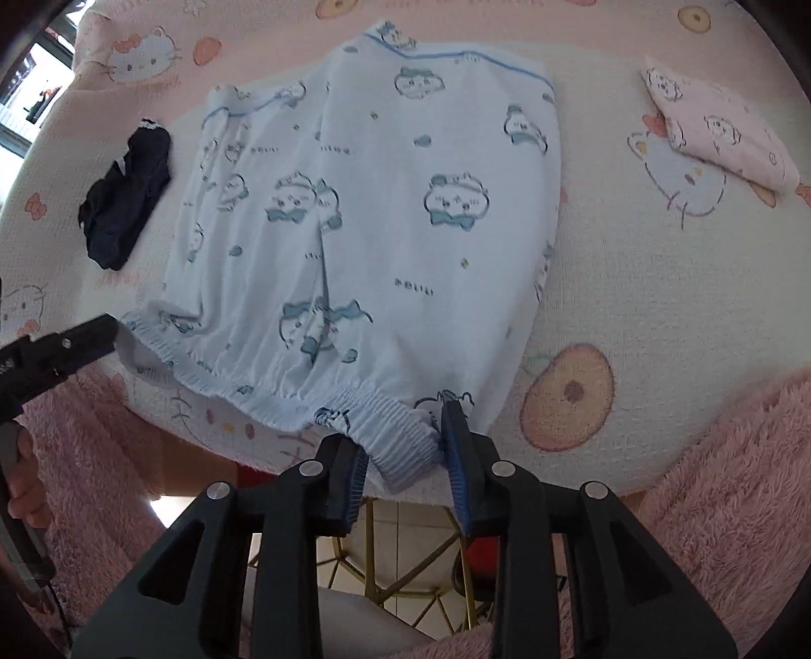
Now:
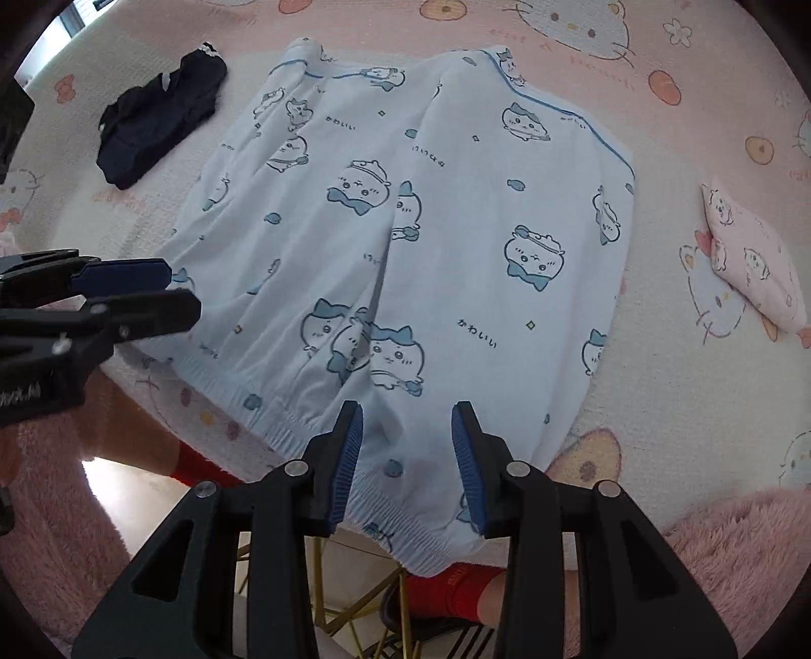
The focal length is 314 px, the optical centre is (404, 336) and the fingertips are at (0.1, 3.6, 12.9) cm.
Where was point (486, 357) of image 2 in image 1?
[426, 306]
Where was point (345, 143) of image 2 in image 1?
[273, 166]
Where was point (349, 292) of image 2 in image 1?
[305, 289]
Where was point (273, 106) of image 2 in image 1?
[214, 156]
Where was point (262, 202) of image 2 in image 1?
[224, 240]
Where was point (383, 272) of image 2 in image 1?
[324, 263]
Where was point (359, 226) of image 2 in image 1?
[299, 233]
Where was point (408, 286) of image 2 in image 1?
[344, 267]
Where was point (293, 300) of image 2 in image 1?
[263, 310]
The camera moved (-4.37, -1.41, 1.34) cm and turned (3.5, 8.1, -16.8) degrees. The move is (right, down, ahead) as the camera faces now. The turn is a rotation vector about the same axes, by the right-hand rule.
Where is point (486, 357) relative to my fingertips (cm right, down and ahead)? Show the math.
In image 1: (426, 306)
Lens distortion: small
With the camera's turn undone = (426, 306) rotated by (-3.5, -8.1, 16.8) degrees = (387, 326)
Shift in x = 387 - 486 = -99 px
Pixels from centre = 387 - 404 = -17 px
Depth = (focal length * move right - pixels from centre * move ahead) / shift = (314 * (-4.37) - (-17) * 1.34) / (-99) = (-1372.18 - (-22.78)) / (-99) = -1349.4 / (-99) = 13.6 cm
Right of the camera = (x - centre x) * depth / focal length = (486 - 404) * 13.6 / 314 = 3.6 cm
Down from the camera = (y - centre y) * depth / focal length = (357 - 336) * 13.6 / 314 = 0.9 cm
From the fingertips = (right, down, depth) - fingertips = (3.6, 0.9, 13.6) - (0.1, 3.6, 12.9) = (3.5, -2.7, 0.7) cm
Between the fingers? no
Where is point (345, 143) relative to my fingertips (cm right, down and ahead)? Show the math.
In image 1: (273, 166)
Lens distortion: too large to triangulate
Depth by eye: about 16.3 cm
Right of the camera: about -3.6 cm
Down from the camera: about -11.8 cm
From the fingertips = (right, down, depth) - fingertips = (-3.6, -11.8, 16.3) - (0.1, 3.6, 12.9) = (-3.7, -15.4, 3.4) cm
Between the fingers? no
